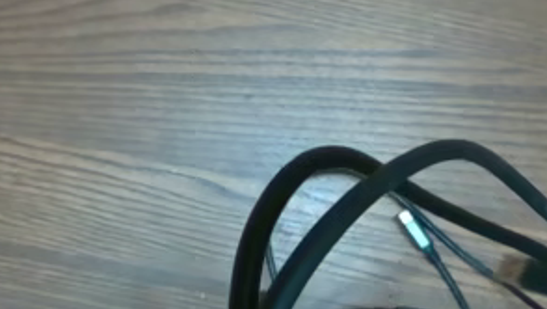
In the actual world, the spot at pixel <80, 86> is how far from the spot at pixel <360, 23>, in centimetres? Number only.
20.9
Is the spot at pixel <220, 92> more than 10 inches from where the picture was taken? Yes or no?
Yes
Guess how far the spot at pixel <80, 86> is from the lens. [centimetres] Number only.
42.5
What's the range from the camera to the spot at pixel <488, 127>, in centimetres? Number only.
44.9
